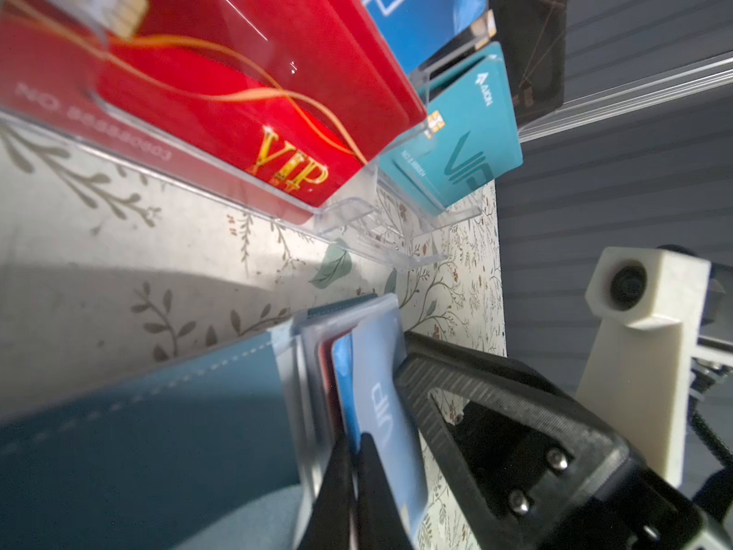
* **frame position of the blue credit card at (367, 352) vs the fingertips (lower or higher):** higher
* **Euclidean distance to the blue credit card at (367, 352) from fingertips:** 3.5 cm
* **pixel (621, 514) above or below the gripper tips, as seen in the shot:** below
